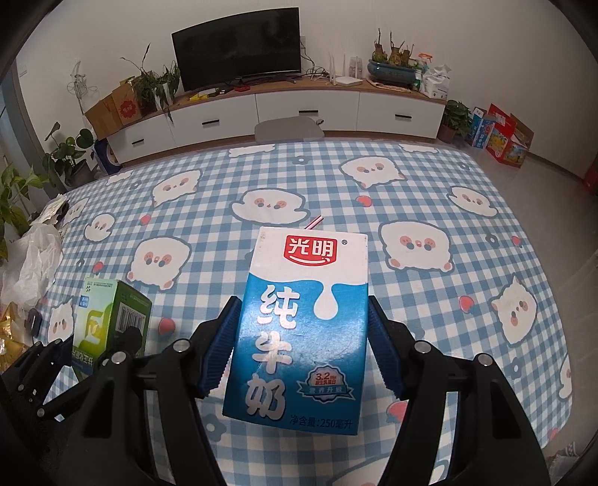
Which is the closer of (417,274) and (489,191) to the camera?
(417,274)

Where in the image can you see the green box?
[108,321]

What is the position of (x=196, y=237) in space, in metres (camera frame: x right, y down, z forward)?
(-0.146, -0.008, 0.286)

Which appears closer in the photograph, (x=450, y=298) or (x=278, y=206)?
(x=450, y=298)

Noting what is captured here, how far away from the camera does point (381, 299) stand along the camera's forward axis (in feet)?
0.754

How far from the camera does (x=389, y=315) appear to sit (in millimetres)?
219

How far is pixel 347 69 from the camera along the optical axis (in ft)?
3.642

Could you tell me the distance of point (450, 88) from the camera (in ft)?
3.760

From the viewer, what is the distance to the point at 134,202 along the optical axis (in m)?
0.342

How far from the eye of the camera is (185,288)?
0.791ft

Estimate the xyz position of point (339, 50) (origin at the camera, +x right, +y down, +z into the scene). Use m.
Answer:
(0.204, -1.149, 1.006)

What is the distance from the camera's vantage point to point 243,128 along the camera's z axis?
3.967 feet

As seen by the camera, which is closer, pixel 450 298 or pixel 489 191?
pixel 450 298

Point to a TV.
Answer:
(239, 45)

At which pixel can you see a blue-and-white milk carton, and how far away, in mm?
(303, 317), 108 mm

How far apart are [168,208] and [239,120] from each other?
42.53 inches

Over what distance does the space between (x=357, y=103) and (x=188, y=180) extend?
1127 millimetres

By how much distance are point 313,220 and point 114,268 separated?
30.5 centimetres

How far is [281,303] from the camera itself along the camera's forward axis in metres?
0.113

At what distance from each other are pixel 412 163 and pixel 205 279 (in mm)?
390
